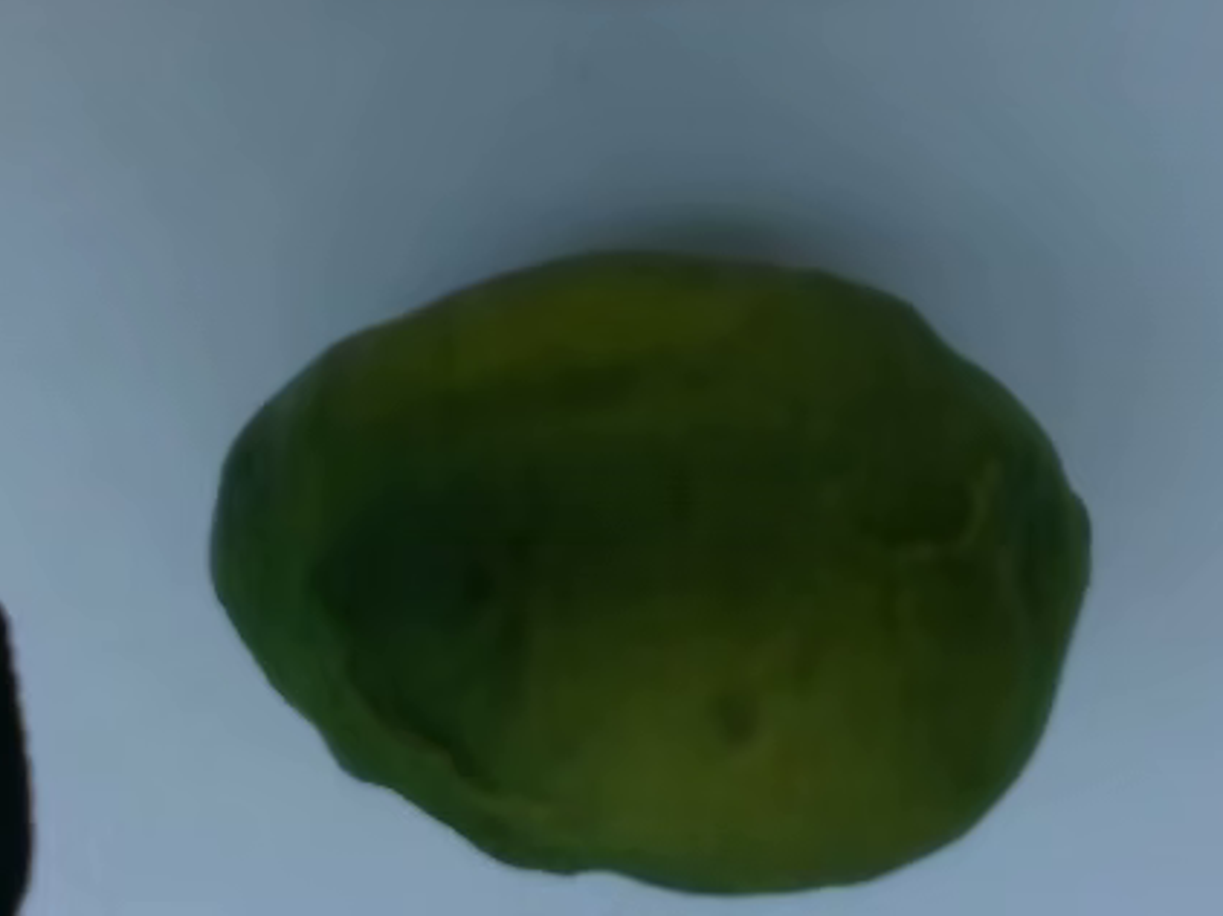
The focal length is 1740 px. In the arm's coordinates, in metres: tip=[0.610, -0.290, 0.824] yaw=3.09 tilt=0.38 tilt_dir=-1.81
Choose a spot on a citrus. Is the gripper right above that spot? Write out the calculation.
Citrus: at (653, 569)
Going straight down, the gripper lands at: (626, 615)
Gap right in the picture ≈ 0.002 m
Gap up in the picture ≈ 0.003 m
Picture right, in the arm's axes = (cos(yaw), sin(yaw)) = (cos(3.09), sin(3.09)) = (-0.999, 0.052)
Picture up, in the arm's axes = (-sin(yaw), cos(yaw)) = (-0.052, -0.999)
Move = gap right · picture right + gap up · picture up = 0.002 · (-0.999, 0.052) + 0.003 · (-0.052, -0.999) = (-0.002, -0.003) m
Goal = tip + move = (0.610, -0.290) + (-0.002, -0.003) = (0.608, -0.293) m
Length of the move = √((-0.002)² + (-0.003)²) = 0.004 m
Lined up (within 0.02 m)? 0.004 < 0.02, so yes
